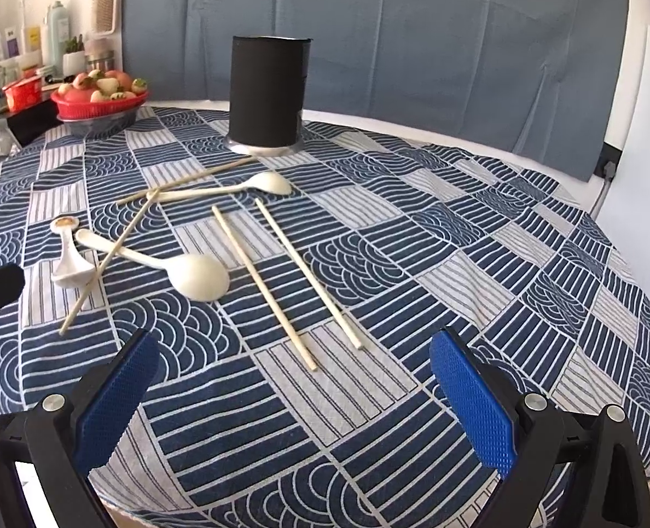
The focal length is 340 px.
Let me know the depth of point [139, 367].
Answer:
~3.6 in
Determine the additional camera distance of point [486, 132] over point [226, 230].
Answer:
~13.1 in
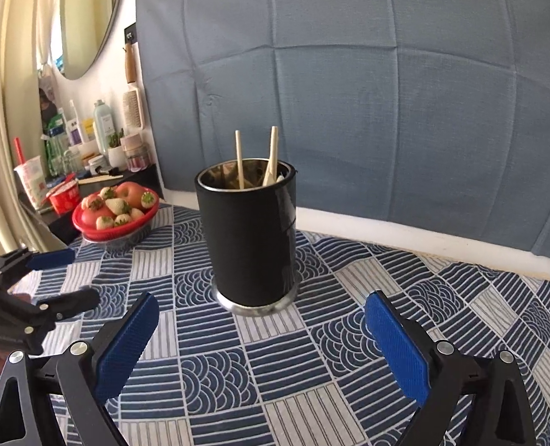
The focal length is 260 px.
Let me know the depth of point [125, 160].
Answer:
~23.4 in
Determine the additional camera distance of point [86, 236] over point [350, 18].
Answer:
~3.4 in
